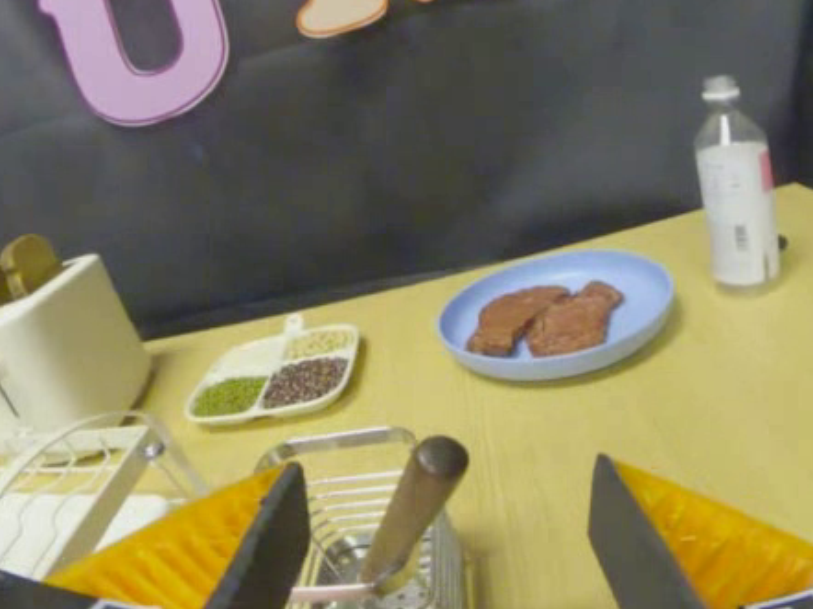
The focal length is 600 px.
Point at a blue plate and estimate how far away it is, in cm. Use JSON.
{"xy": [629, 271], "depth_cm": 52.5}
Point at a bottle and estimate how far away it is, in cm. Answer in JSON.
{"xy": [734, 151], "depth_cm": 42.8}
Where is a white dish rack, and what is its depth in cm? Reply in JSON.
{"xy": [56, 488], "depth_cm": 36.5}
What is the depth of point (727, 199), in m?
0.443
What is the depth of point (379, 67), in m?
0.735
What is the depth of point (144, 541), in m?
0.096
